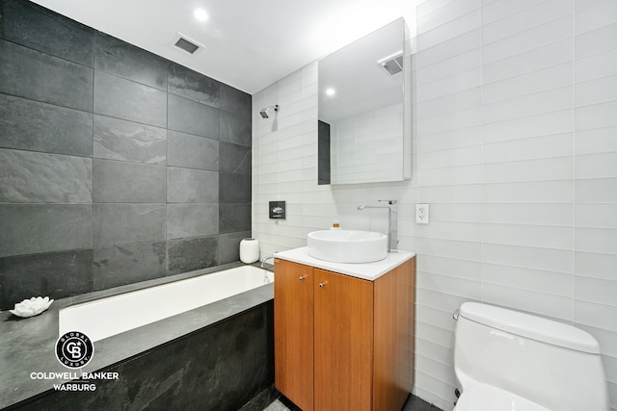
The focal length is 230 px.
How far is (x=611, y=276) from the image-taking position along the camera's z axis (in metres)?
0.99

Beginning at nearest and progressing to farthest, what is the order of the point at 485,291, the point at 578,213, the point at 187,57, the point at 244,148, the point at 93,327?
the point at 578,213
the point at 485,291
the point at 93,327
the point at 187,57
the point at 244,148

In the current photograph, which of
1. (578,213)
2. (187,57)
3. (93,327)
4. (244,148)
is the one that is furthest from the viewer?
(244,148)

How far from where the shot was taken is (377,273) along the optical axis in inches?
42.5

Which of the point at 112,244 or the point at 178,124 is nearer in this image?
the point at 112,244

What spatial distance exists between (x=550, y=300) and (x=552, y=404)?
0.43m

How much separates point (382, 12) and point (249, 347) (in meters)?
2.35

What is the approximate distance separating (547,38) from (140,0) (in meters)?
2.27

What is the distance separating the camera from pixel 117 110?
180cm

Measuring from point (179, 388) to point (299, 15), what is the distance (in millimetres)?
2323

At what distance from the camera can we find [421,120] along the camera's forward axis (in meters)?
1.48

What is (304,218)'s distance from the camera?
2170 mm

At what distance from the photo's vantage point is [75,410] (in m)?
0.90

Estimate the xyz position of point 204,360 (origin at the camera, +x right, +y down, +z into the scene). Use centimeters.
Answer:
(-56, 84, 126)

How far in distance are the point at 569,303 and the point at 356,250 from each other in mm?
979

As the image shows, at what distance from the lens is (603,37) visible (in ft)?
3.29

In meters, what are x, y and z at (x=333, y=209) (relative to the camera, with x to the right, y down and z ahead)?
(0.21, 0.03, 1.95)

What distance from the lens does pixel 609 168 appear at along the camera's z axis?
99 centimetres

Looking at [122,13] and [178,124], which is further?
[178,124]

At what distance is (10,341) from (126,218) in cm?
92

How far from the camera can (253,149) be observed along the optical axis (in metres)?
2.71

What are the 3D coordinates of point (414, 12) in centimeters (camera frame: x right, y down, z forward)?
(68, -125, 150)
